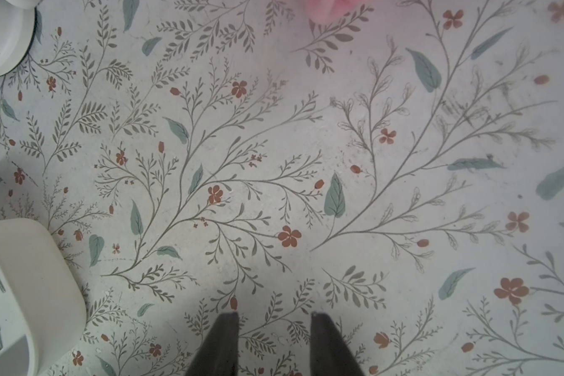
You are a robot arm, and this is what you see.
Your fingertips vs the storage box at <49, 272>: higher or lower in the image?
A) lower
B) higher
A
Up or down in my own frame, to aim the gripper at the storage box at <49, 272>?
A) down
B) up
A
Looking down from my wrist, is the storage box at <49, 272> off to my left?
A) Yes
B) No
A
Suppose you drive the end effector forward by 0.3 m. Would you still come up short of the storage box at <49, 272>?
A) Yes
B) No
B
